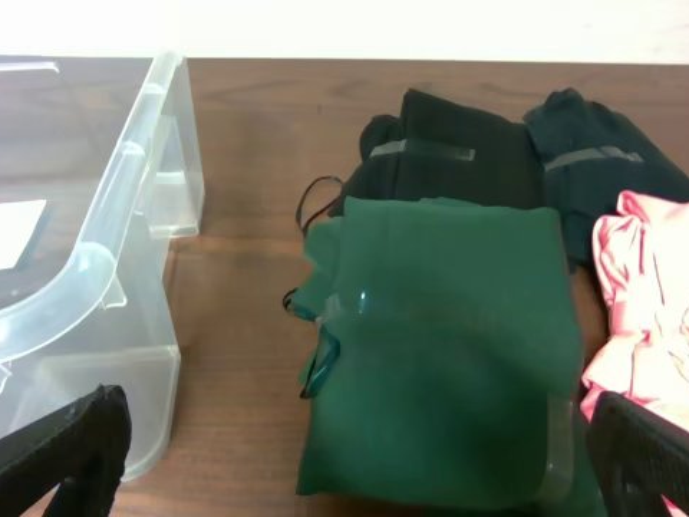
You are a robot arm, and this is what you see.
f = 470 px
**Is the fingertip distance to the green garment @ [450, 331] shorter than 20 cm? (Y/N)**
Y

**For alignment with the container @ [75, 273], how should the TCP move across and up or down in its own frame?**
That's 8.7 cm left and 0.8 cm up.

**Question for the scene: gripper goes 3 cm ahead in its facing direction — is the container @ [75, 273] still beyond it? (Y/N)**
Y

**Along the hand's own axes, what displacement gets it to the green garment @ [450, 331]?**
It's 4.1 cm right, 4.8 cm down and 10.7 cm forward in the gripper's frame.

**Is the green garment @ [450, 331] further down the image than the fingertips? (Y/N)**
N.

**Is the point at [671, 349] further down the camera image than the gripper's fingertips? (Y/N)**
N.

